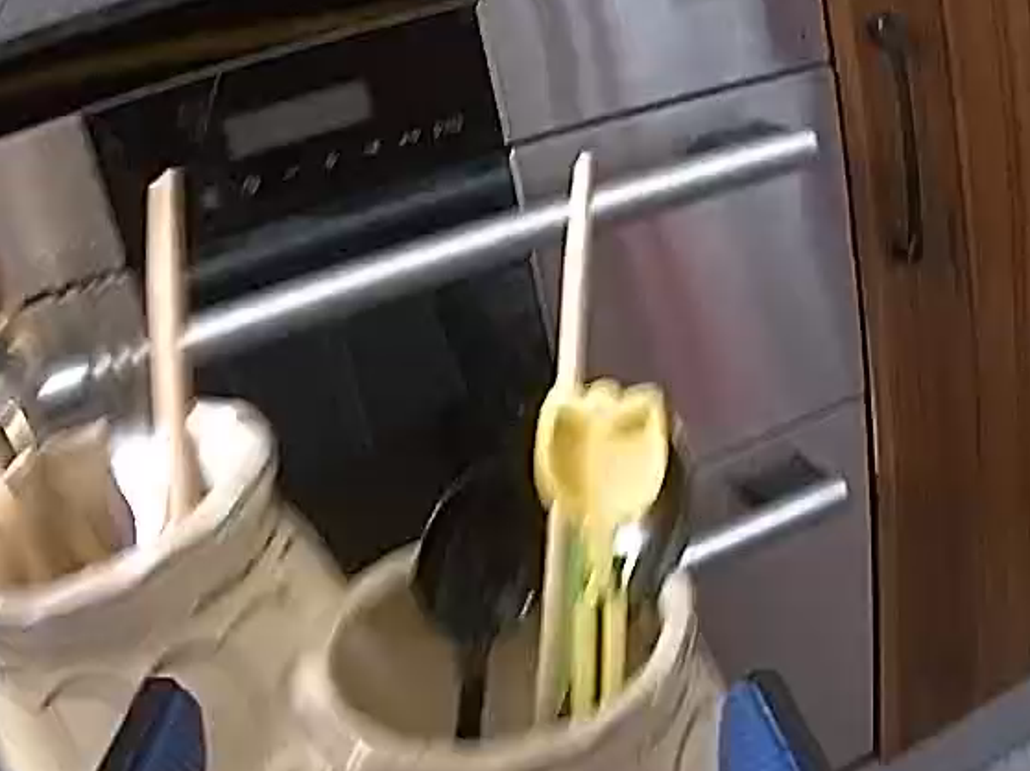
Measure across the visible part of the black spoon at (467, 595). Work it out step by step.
Physical size: about 2.6 cm
Edges: (416, 592), (536, 600)
Size in the image = sqrt((536 - 416)^2 + (600 - 592)^2) = 120 px
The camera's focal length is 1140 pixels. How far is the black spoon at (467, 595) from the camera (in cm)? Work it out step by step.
Distance = focal length * physical size / size in the image = 1140 * 2.6 / 120 = 24.7 cm
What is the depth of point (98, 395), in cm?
47.7
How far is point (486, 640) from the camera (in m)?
0.247
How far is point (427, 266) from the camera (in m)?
0.505
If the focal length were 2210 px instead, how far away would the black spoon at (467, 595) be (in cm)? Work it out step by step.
Distance = focal length * physical size / size in the image = 2210 * 2.6 / 120 = 47.9 cm
